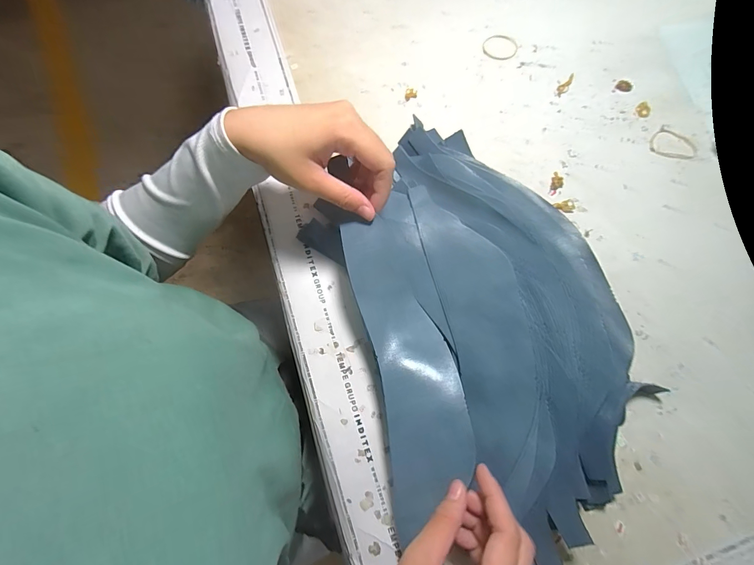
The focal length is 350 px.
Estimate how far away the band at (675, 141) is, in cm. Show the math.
Endpoints: (651, 136), (695, 157)
Physical span ≈ 5.1 cm
Span in pixels = √((695 - 651)² + (157 - 136)²) = 49 px
Depth = focal length × physical span / span in pixels = 350 × 5.1 / 49 = 36.4 cm
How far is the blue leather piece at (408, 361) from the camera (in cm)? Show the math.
Endpoints: (396, 174), (403, 548)
Physical span ≈ 30.8 cm
Span in pixels = √((403 - 396)² + (548 - 174)²) = 374 px
Depth = focal length × physical span / span in pixels = 350 × 30.8 / 374 = 28.8 cm
